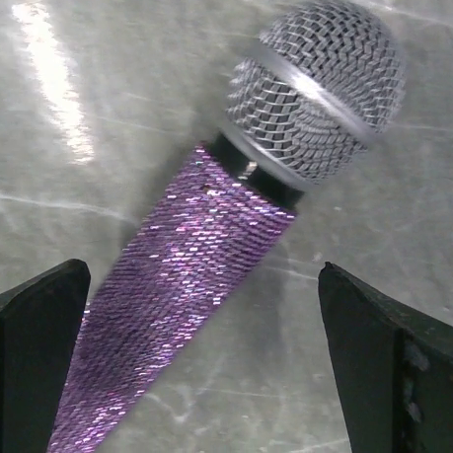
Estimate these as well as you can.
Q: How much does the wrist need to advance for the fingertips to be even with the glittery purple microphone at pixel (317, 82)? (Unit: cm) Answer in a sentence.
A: The gripper's remaining advance to be level with the glittery purple microphone at pixel (317, 82) is 2.3 cm.
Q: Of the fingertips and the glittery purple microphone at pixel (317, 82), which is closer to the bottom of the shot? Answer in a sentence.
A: The fingertips are nearer the bottom of the shot than the glittery purple microphone at pixel (317, 82).
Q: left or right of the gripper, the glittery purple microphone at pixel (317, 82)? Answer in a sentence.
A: Relative to my fingers, the glittery purple microphone at pixel (317, 82) is on my right.
